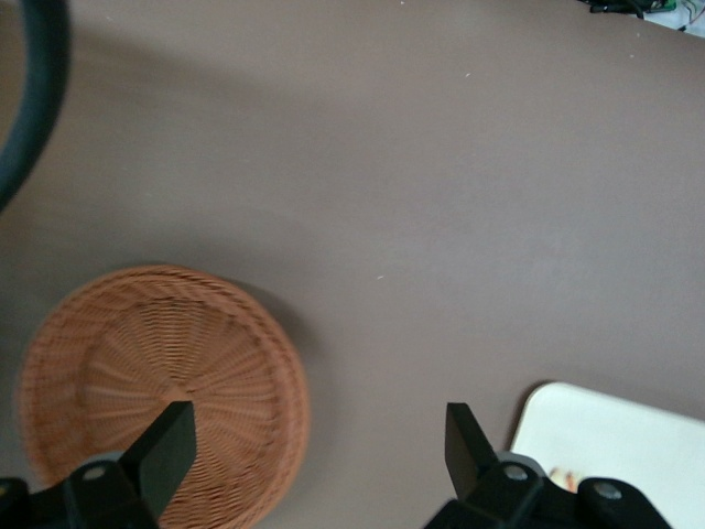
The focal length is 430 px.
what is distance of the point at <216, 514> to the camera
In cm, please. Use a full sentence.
The range from the camera to the point at <216, 514> is 44.3cm.
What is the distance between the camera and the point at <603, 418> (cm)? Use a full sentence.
The point at <603, 418> is at a depth of 47.3cm.
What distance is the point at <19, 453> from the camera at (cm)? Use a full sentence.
The distance from the camera to the point at <19, 453> is 48.3cm.
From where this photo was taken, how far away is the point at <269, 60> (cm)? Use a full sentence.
From where the picture was taken, the point at <269, 60> is about 45.1cm away.
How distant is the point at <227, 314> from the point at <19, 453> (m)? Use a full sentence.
The distance from the point at <19, 453> to the point at <227, 314> is 0.294m.
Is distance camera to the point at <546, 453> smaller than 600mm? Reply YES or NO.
YES.
